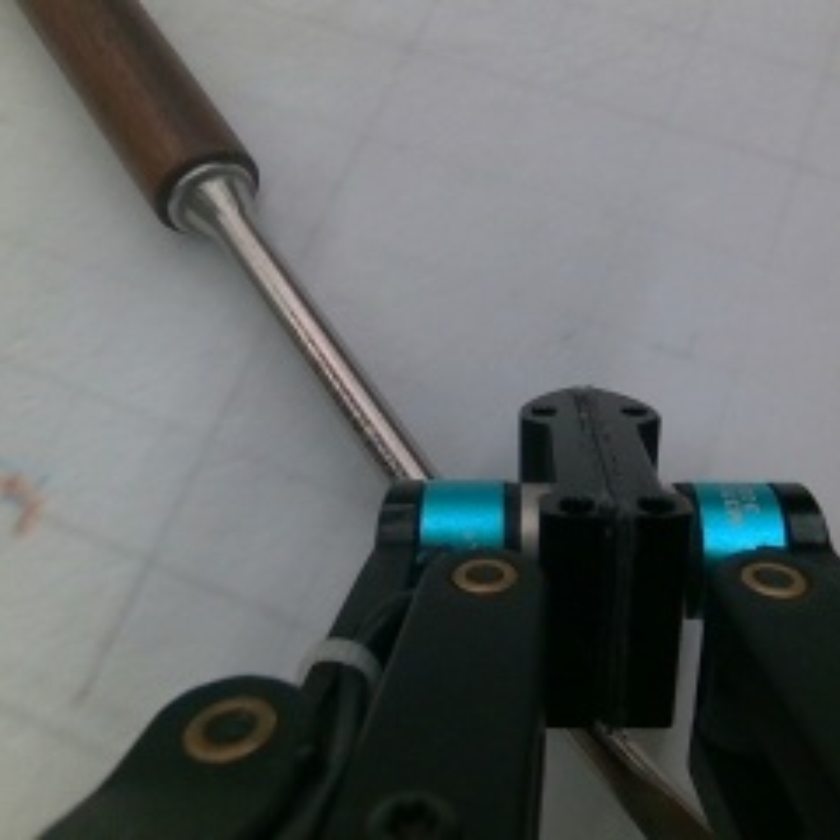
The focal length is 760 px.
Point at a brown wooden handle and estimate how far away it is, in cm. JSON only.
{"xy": [166, 127], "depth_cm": 11.7}
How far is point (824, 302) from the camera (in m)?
0.12
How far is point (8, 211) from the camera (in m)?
0.13
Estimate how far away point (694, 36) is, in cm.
13.7
